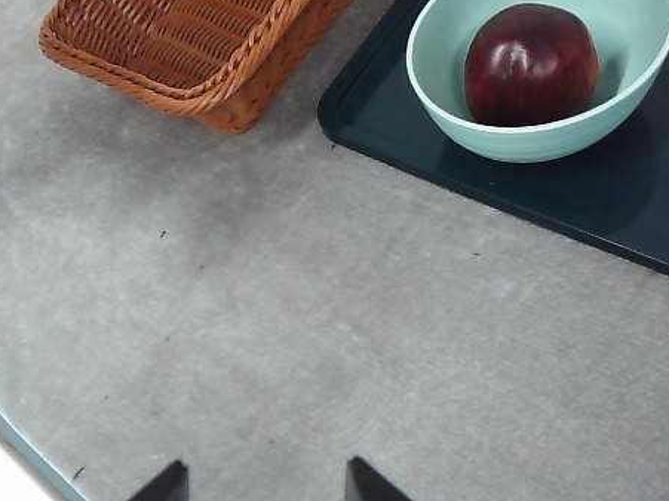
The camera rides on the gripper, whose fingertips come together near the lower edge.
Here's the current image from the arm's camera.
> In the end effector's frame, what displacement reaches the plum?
4.9 inches to the right / 2.8 inches up / 9.2 inches forward.
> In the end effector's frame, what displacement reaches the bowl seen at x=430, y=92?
3.4 inches to the right / 2.2 inches up / 10.3 inches forward.
